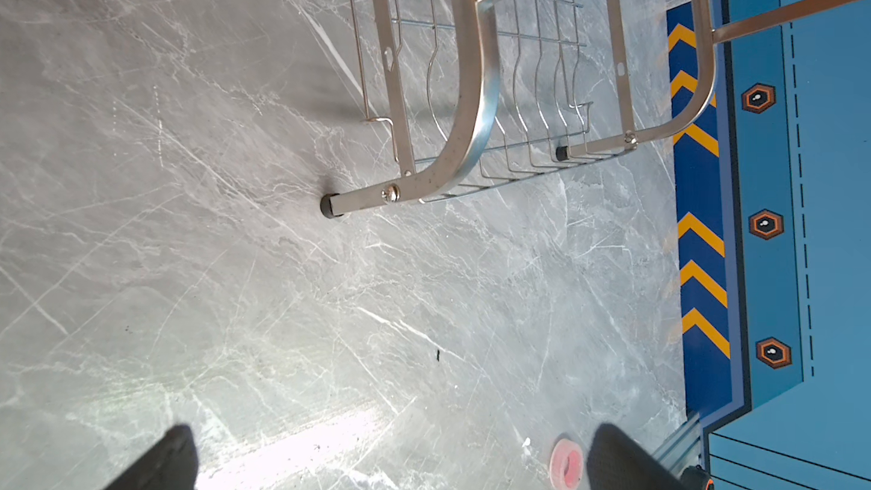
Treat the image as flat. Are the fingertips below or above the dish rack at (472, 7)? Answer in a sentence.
In the image, the fingertips are below the dish rack at (472, 7).

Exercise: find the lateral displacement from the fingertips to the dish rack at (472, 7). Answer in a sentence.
The off-center distance of the dish rack from the gripper centerline is 31 mm right.

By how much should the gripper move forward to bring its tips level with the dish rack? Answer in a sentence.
For the fingertips to be even with the dish rack, the arm must advance 109 mm.

